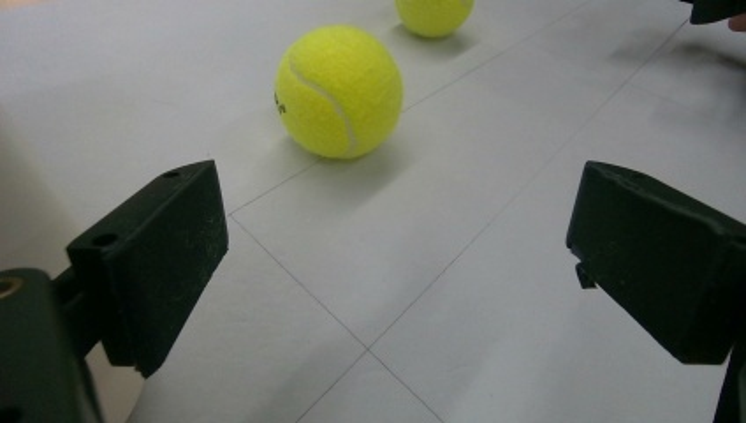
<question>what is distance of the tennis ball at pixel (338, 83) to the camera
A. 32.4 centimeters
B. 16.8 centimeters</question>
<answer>B</answer>
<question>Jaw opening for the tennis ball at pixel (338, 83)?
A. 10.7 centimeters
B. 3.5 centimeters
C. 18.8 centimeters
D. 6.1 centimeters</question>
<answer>D</answer>
